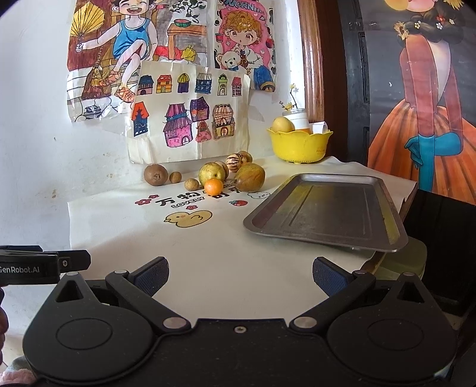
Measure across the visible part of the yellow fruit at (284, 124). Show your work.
True size ≈ 6.2 cm
Opposite edges: (272, 124), (294, 125)
Size in the image = √((294 - 272)² + (125 - 124)²) = 22 px
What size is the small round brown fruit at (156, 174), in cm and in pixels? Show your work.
True size ≈ 4.9 cm
Opposite edges: (156, 164), (156, 186)
Size in the image = 186 - 164 = 22 px
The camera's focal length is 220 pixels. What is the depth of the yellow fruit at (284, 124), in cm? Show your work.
Depth = focal length · true size / size in the image = 220 · 6.2 / 22 = 62.0 cm
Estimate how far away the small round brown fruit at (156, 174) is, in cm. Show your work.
Depth = focal length · true size / size in the image = 220 · 4.9 / 22 = 49.0 cm
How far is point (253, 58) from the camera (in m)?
0.610
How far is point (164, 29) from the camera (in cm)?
41.1
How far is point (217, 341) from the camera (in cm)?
4.9
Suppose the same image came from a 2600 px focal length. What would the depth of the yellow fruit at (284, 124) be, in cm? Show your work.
Depth = focal length · true size / size in the image = 2600 · 6.2 / 22 = 732.7 cm
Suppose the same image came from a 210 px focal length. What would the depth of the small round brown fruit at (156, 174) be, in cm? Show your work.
Depth = focal length · true size / size in the image = 210 · 4.9 / 22 = 46.8 cm
